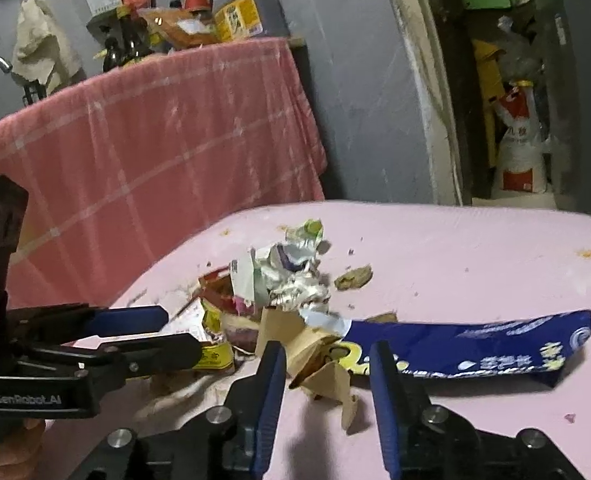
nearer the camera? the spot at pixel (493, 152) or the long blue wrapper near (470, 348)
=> The long blue wrapper near (470, 348), I think.
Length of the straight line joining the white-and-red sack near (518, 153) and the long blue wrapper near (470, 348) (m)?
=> Just about 1.456m.
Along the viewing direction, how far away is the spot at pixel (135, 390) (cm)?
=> Around 18.2cm.
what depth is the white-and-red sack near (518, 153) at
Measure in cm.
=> About 118.4cm from the camera.
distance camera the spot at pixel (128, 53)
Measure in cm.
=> The spot at pixel (128, 53) sits about 62.4cm away.
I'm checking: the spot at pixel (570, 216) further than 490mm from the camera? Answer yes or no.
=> no
